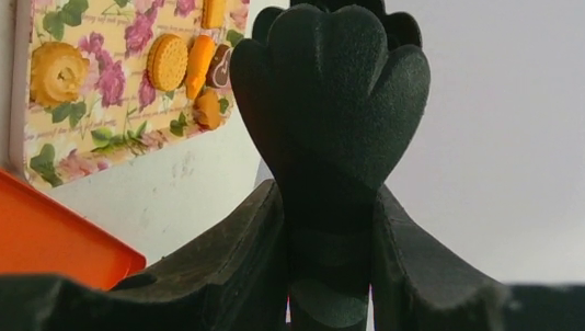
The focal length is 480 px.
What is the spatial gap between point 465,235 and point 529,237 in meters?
0.099

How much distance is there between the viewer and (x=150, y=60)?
39.0 cm

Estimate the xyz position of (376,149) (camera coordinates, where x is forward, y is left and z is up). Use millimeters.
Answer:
(108, -20, 4)

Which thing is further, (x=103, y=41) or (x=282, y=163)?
(x=103, y=41)

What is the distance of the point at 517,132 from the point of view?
718 mm

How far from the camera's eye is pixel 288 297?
0.133 metres

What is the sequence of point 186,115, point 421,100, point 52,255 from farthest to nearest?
point 186,115 → point 52,255 → point 421,100

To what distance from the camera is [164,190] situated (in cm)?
49.0

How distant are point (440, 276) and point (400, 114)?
42mm

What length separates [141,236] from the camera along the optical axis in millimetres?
470

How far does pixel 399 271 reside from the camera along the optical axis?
79 mm

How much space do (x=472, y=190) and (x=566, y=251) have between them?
0.170 m

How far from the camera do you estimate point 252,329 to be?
8.7 cm

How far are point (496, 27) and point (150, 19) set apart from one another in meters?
0.573

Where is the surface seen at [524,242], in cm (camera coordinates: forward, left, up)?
(71.4, -36.3, -12.2)

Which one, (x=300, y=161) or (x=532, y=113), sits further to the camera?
(x=532, y=113)

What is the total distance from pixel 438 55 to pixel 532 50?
0.150m

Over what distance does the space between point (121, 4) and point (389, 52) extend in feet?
0.948

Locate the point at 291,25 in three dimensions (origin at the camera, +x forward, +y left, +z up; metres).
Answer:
(0.101, 0.000, 0.030)

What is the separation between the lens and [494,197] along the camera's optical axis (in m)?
0.726

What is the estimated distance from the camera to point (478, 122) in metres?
0.733

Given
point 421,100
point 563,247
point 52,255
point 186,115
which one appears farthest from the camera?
point 563,247
